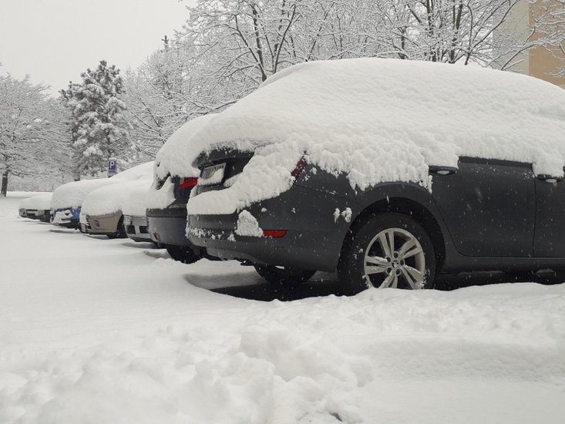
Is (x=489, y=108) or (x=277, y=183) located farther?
(x=489, y=108)

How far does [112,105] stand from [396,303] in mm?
48883

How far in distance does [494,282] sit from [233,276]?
2379mm

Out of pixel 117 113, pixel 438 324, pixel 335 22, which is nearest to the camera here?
pixel 438 324

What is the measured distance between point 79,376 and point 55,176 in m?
42.0

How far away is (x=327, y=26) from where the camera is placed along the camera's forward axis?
56.5 ft

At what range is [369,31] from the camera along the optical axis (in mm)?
16481

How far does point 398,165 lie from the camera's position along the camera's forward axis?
3561 mm

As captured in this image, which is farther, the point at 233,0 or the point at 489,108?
the point at 233,0

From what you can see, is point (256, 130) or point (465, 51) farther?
point (465, 51)

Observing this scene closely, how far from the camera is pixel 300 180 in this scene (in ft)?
10.9

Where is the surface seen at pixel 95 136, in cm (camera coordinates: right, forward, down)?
(-1633, 4733, -662)

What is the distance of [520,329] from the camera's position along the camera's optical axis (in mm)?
2516

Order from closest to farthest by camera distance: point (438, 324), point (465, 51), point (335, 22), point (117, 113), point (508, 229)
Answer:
point (438, 324), point (508, 229), point (465, 51), point (335, 22), point (117, 113)

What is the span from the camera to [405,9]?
1634 cm

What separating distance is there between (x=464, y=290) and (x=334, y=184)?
123 cm

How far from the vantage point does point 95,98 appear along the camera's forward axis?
1918 inches

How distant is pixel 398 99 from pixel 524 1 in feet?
62.0

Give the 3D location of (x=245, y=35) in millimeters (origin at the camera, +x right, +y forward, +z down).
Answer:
(-1137, 16614, -5459)

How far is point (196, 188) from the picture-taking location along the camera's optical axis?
4042 millimetres

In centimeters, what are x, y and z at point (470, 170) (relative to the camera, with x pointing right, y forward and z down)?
(134, 378, -29)

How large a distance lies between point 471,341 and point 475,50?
48.8ft

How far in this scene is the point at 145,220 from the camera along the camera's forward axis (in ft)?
21.1
